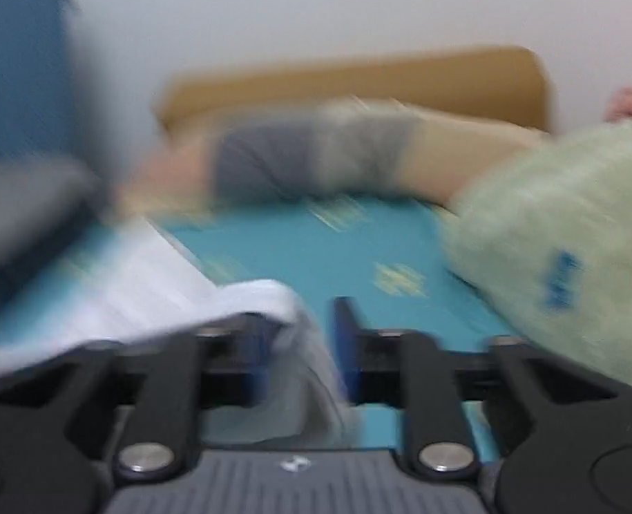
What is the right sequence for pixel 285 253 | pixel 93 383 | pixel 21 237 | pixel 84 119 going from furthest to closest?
pixel 84 119 → pixel 21 237 → pixel 285 253 → pixel 93 383

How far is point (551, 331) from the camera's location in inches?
14.81

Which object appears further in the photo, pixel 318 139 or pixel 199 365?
pixel 318 139

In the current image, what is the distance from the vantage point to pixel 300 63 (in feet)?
3.422

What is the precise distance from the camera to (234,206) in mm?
714

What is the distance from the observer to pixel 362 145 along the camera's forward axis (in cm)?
69.6

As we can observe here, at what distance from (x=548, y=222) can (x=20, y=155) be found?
1.103m

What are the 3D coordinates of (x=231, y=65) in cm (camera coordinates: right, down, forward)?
(-18.8, -42.3, 107.1)

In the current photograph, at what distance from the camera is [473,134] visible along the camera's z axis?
27.88 inches

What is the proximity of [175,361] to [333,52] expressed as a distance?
3.422ft

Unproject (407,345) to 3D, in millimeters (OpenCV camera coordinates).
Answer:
(17, 17, 96)

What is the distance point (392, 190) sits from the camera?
703 mm

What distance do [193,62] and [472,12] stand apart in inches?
24.75

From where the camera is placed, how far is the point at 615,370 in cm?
31.2

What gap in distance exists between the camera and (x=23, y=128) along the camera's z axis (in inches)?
39.72

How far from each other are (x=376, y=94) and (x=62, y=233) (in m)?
0.711

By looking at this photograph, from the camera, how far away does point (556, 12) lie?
0.903 m

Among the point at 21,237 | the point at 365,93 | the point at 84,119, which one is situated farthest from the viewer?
the point at 84,119

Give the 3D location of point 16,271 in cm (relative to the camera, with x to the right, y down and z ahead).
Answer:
(-57.4, 4.2, 86.8)

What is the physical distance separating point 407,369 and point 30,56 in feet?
3.882

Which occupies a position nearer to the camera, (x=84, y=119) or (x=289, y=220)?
(x=289, y=220)

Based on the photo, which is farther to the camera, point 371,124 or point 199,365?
point 371,124

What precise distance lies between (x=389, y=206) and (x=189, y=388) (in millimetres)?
672
